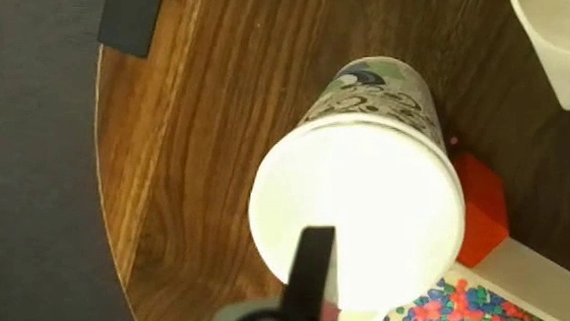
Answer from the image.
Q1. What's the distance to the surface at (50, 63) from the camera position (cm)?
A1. 104.9

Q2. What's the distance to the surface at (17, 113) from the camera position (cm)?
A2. 108.6

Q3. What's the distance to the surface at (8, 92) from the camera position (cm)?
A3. 107.6

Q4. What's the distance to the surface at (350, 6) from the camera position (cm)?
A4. 39.1

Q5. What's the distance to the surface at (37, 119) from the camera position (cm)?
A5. 108.7

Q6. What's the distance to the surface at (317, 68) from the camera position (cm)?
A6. 41.1

